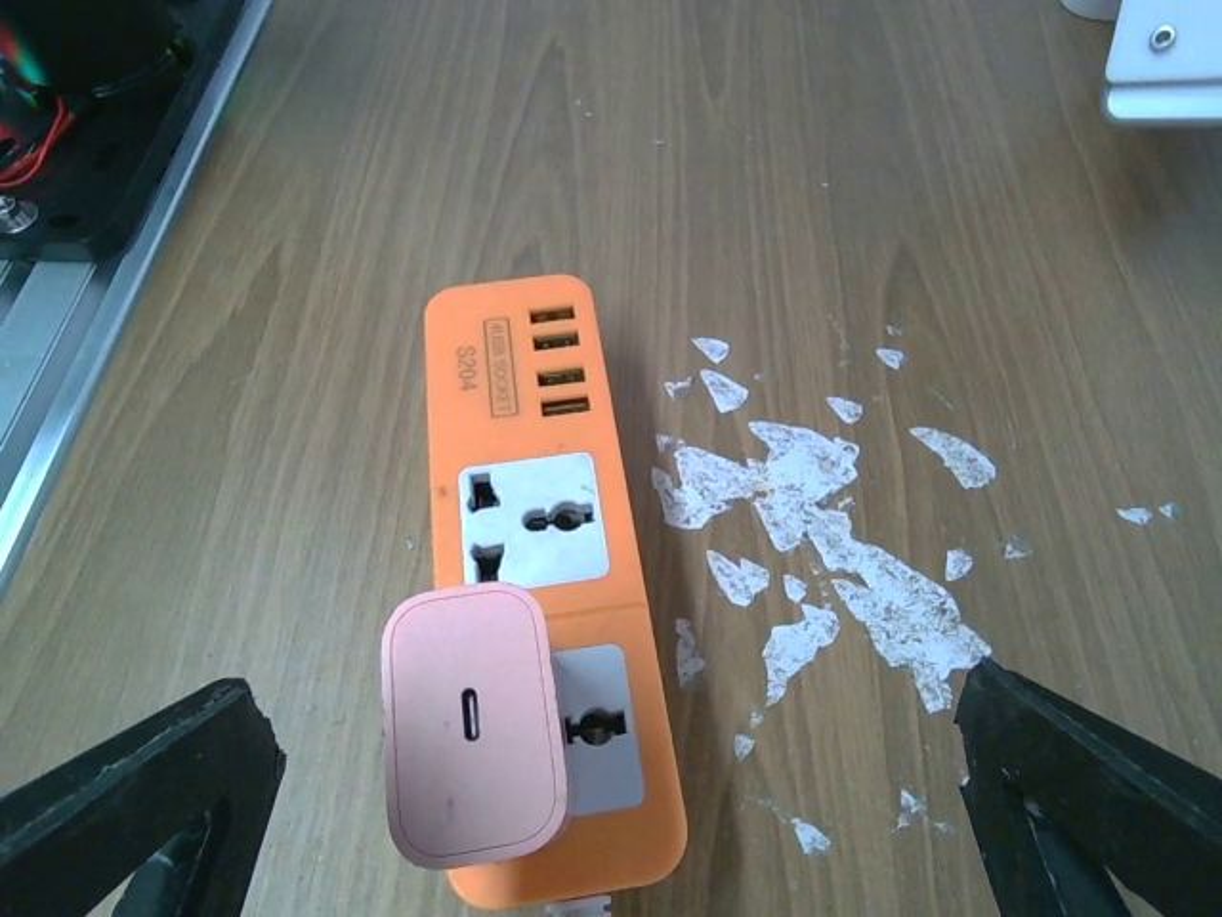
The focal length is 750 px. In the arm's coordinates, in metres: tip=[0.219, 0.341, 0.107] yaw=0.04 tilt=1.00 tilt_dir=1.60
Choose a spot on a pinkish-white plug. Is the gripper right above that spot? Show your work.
Pinkish-white plug: pixel (472, 726)
Going straight down, the gripper lands at: (609, 786)
Gap right in the image ~ -0.022 m
Gap up in the image ~ 0.003 m
Image right, in the arm's axes = (cos(yaw), sin(yaw)) = (cos(0.04), sin(0.04)) = (0.999, 0.040)
Image up, in the arm's axes = (-sin(yaw), cos(yaw)) = (-0.040, 0.999)
Move = gap right * image right + gap up * image up = -0.022 * (0.999, 0.040) + 0.003 * (-0.040, 0.999) = (-0.022, 0.002) m
New position = tip + move = (0.219, 0.341) + (-0.022, 0.002) = (0.197, 0.343) m
Length of the move = sqrt((-0.022)**2 + 0.002**2) = 0.022 m
Lined up (within 0.02 m)? 0.022 >= 0.02, so no
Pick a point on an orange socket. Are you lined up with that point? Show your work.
Orange socket: pixel (526, 447)
Going straight down, the gripper lands at: (609, 786)
Gap right in the image ~ -0.021 m
Gap up in the image ~ 0.080 m
Image right, in the arm's axes = (cos(yaw), sin(yaw)) = (cos(0.04), sin(0.04)) = (0.999, 0.040)
Image up, in the arm's axes = (-sin(yaw), cos(yaw)) = (-0.040, 0.999)
Move = gap right * image right + gap up * image up = -0.021 * (0.999, 0.040) + 0.080 * (-0.040, 0.999) = (-0.024, 0.079) m
New position = tip + move = (0.219, 0.341) + (-0.024, 0.079) = (0.195, 0.420) m
Length of the move = sqrt((-0.024)**2 + 0.079**2) = 0.083 m
Lined up (within 0.02 m)? 0.083 >= 0.02, so no
